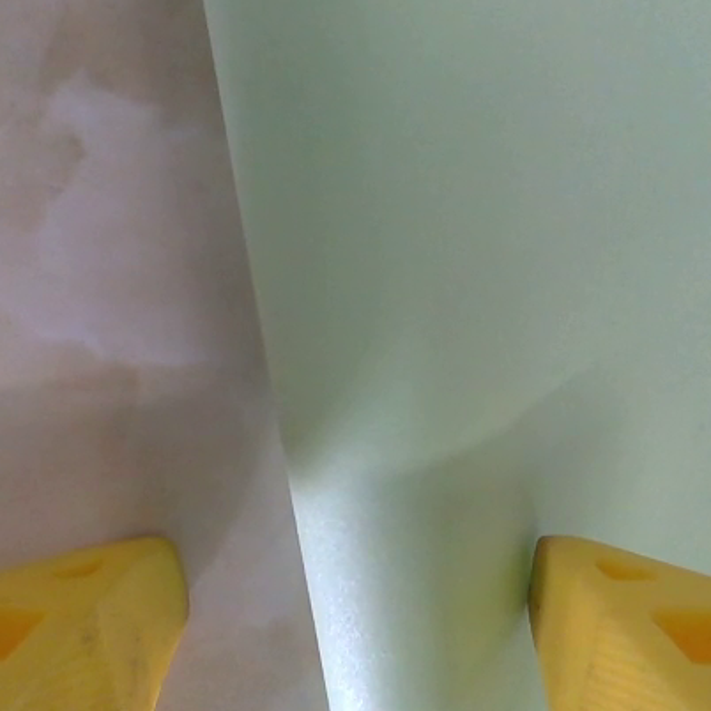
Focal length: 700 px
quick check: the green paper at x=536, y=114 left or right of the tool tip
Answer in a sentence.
Aligning the TCP with the green paper at x=536, y=114 requires a shift to the right.
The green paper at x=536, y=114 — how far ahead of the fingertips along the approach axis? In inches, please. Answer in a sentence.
Along the tool axis, the green paper at x=536, y=114 sits beyond the tool tip by 0.7 inches.
